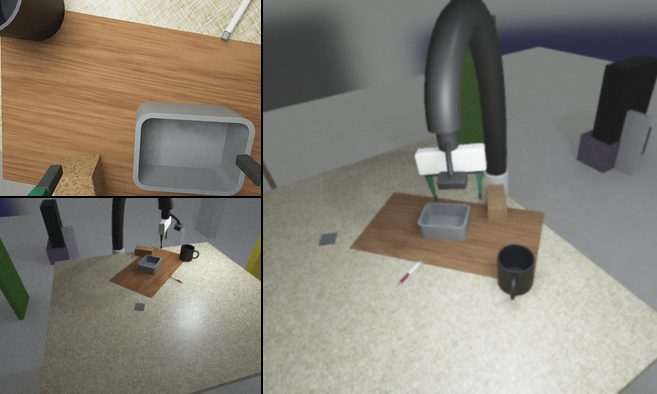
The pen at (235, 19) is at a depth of 211 mm.
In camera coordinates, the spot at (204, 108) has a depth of 228 mm.
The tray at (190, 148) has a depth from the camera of 261 mm.
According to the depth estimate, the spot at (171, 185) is 230 mm from the camera.
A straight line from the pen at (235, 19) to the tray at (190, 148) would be 182 mm long.
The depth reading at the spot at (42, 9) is 179 mm.
